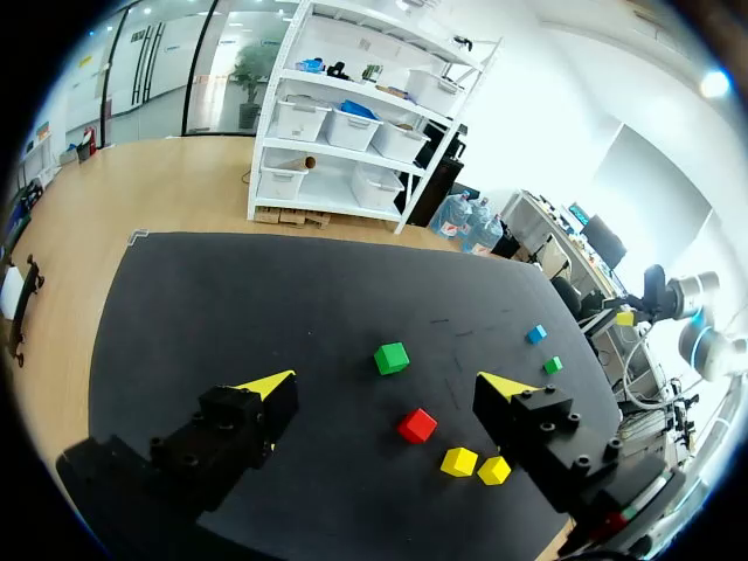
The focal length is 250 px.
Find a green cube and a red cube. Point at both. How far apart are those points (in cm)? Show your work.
Green cube: at (390, 357), depth ~ 29.4 cm
Red cube: at (416, 427), depth ~ 24.2 cm
Gap in the image plane ~ 7.7 cm
Depth gap = 29.4 - 24.2 = 5.2 cm
Total distance = sqrt(gap in the image plane**2 + depth gap**2) = sqrt(7.7**2 + 5.2**2) = 9.3 cm
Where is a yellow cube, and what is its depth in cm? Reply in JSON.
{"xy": [458, 464], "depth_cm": 22.2}
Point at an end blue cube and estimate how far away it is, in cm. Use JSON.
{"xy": [535, 336], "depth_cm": 47.6}
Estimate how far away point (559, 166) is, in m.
2.201
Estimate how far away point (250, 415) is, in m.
0.062
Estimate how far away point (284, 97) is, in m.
0.978
